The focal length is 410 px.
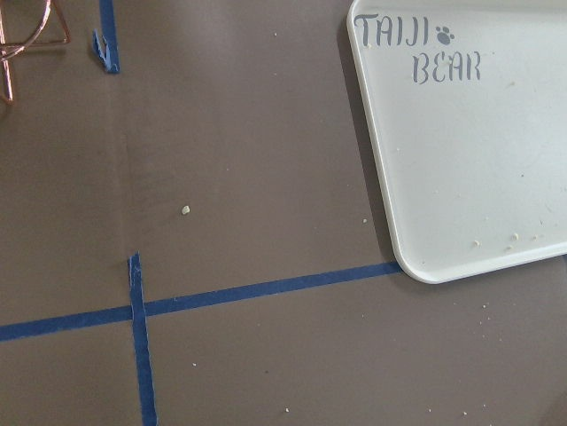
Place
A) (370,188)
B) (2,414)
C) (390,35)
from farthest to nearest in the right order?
1. (390,35)
2. (370,188)
3. (2,414)

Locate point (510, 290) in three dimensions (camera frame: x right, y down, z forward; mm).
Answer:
(209, 69, 379)

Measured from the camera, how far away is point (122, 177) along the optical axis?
29.8 centimetres

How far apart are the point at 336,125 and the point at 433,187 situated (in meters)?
0.10

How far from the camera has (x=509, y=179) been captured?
0.40m

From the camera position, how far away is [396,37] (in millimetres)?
384

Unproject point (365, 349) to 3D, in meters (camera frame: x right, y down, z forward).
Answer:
(0.065, 0.107, 0.330)

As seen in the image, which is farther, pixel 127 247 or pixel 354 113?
pixel 354 113

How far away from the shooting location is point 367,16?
37.8cm

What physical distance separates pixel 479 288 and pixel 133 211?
30.1 centimetres

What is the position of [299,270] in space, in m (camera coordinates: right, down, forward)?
(0.012, 0.043, 0.324)

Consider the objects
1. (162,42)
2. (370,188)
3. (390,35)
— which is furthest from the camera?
(390,35)

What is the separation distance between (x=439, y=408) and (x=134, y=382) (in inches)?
9.58

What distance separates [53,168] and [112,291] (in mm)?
95

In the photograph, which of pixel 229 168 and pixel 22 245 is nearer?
pixel 22 245

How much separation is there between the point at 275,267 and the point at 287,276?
0.01 m

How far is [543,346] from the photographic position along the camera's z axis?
0.38 metres

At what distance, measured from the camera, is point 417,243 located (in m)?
0.36

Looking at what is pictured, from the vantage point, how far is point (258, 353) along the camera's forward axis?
0.31 m

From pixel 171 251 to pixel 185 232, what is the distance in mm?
17

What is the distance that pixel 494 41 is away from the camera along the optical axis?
16.46 inches

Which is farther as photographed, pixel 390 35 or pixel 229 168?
pixel 390 35

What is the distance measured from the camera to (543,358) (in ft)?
1.24
